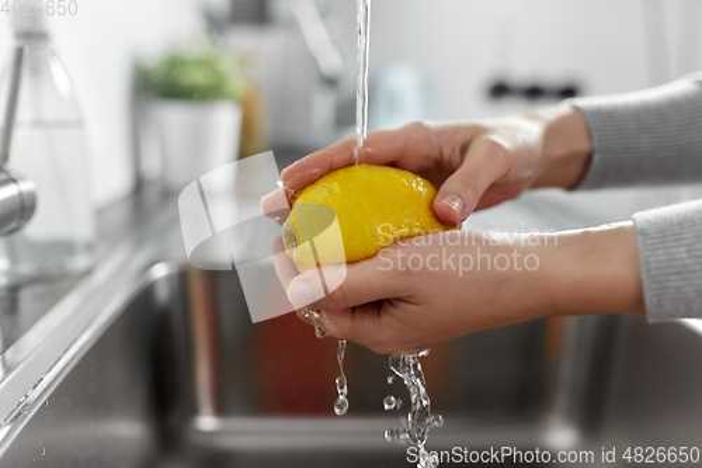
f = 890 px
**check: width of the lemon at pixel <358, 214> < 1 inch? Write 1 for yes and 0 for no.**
0

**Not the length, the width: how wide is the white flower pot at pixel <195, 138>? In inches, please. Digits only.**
4.2

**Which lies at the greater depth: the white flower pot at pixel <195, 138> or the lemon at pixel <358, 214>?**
white flower pot

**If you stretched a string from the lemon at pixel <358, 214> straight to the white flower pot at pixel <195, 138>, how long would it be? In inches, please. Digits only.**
18.1

